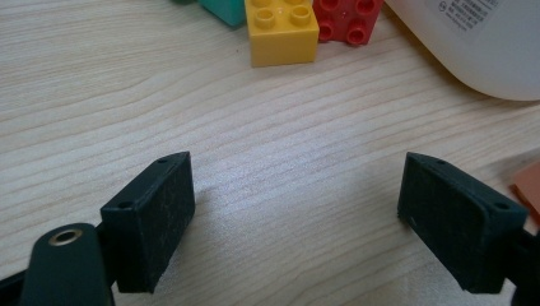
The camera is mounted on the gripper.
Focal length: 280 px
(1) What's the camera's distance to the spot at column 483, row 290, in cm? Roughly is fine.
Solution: 6 centimetres
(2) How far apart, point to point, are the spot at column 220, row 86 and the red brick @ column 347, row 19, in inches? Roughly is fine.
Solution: 3 inches
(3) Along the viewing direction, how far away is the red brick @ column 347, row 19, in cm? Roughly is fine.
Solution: 13 centimetres
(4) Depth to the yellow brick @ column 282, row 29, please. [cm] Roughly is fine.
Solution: 12 centimetres
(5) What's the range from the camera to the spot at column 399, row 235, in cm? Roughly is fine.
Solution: 10 centimetres
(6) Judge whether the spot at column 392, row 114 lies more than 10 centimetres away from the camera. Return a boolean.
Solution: True
